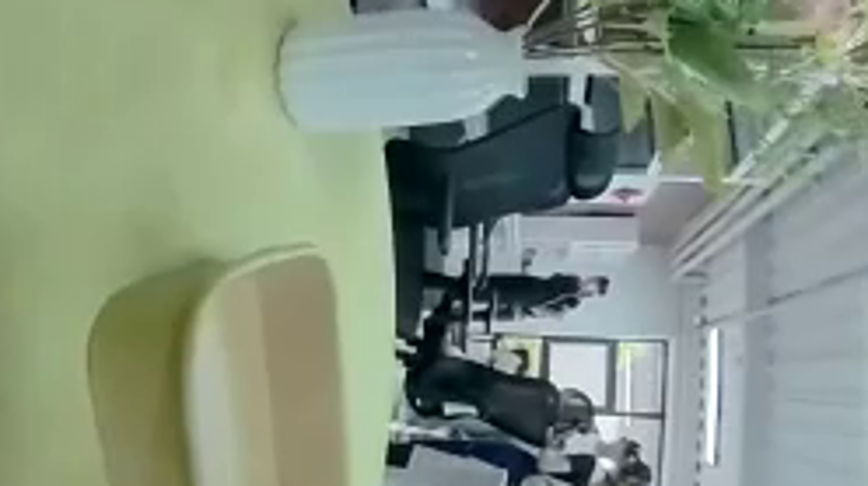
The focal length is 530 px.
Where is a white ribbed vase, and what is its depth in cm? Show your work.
Location: (390, 68)
Edge pixels: (396, 11), (408, 123)
Size in the image = √((408 − 396)² + (123 − 11)²) = 113 px
Real size ≈ 6.0 cm
Depth = focal length × real size / size in the image = 530 × 6.0 / 113 = 28.1 cm
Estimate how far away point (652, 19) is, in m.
0.198
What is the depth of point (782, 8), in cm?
17.4
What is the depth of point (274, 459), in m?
0.280
